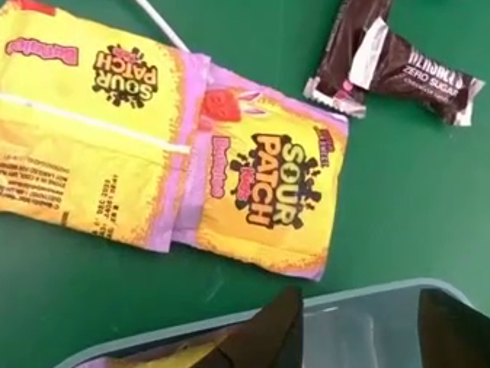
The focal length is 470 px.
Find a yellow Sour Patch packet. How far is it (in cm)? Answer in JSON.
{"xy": [61, 152], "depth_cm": 16.5}
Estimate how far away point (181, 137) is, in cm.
18.4
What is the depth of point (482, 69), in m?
0.264
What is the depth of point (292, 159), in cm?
20.3
